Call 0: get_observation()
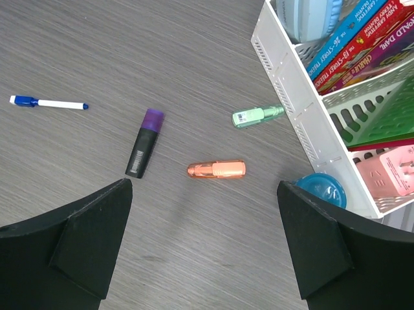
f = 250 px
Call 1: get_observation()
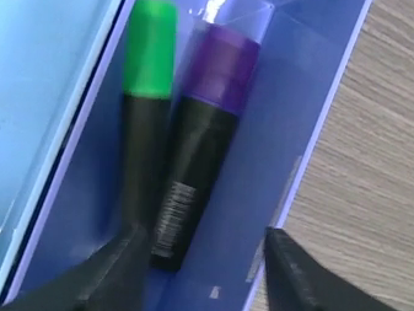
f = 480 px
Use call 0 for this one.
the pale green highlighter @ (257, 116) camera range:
393 mm.
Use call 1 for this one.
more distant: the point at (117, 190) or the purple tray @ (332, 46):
The point at (117, 190).
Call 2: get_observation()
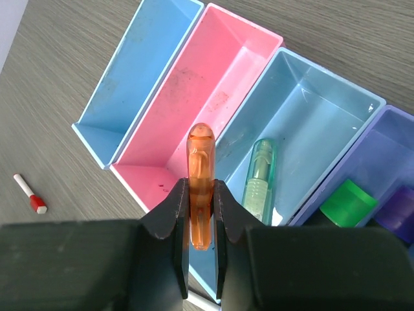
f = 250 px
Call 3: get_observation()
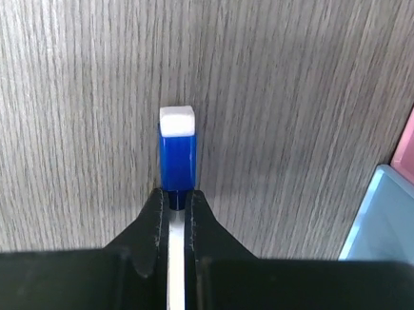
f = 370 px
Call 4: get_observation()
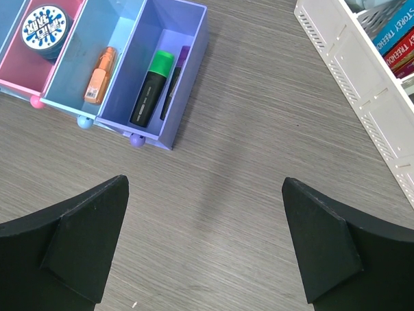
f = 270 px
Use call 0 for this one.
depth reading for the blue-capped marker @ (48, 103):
379 mm.
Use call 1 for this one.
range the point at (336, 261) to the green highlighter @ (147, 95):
137 mm.
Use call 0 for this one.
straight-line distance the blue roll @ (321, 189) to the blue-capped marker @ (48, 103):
406 mm.
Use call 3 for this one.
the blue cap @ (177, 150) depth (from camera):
128 mm.
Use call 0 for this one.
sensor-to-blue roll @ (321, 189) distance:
313 mm.
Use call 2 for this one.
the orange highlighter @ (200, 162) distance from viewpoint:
120 mm.
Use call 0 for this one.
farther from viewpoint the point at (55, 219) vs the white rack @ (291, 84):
The white rack @ (291, 84).
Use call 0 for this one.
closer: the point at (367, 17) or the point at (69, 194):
The point at (367, 17).
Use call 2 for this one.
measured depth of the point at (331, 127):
212 mm.
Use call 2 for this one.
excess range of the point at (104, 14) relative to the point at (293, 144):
144 mm.
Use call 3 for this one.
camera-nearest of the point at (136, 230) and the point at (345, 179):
The point at (136, 230).
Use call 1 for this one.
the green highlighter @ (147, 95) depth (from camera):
186 mm.
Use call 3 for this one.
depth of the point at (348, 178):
166 mm.
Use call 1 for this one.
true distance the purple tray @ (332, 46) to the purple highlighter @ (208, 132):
61 mm.
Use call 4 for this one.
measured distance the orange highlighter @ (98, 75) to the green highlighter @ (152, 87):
80 mm.
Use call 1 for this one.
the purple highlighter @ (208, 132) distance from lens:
201 mm.
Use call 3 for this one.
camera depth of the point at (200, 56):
126 mm.
